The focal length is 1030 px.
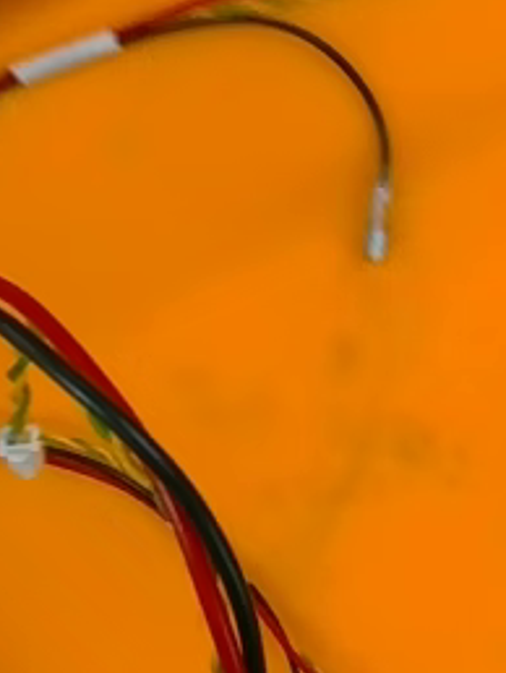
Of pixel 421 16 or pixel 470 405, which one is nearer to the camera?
pixel 421 16

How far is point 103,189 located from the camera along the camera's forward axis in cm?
23.0

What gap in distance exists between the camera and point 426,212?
23.3cm

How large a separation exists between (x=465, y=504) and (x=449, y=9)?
0.116 metres

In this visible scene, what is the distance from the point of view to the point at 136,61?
0.223 metres

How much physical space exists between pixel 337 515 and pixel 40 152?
0.364 feet

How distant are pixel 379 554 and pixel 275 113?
0.110 m

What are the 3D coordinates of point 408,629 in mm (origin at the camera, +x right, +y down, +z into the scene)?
(40, 75, 261)

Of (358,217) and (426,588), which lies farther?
(426,588)

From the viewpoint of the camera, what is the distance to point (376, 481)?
0.250 m

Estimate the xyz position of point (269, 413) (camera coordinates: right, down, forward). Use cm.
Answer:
(0.4, 1.8, 24.5)

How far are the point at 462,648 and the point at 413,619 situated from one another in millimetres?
16

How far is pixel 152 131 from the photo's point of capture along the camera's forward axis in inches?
8.93

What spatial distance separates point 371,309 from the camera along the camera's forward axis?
239mm

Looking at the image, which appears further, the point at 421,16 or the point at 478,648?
the point at 478,648

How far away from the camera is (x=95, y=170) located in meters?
0.229

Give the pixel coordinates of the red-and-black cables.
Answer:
[212,564]

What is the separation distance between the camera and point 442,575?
25.7 centimetres
